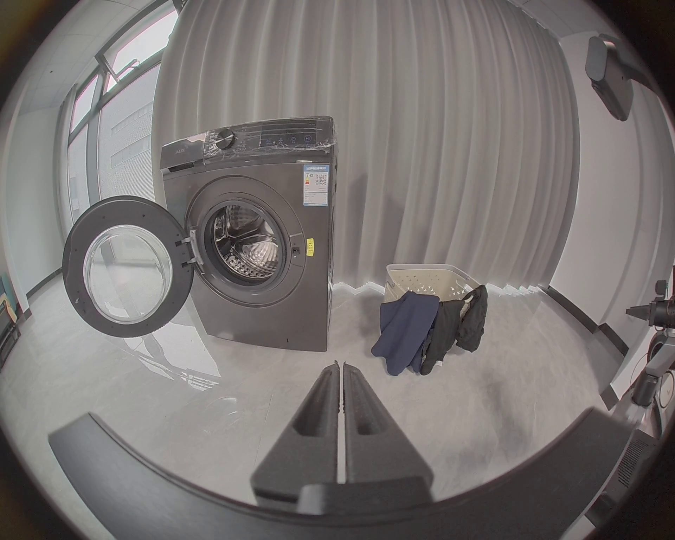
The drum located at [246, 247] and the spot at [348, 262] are 62.9 cm apart.
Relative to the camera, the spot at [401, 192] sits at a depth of 96.0 cm.
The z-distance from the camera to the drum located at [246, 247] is 86.7 cm.
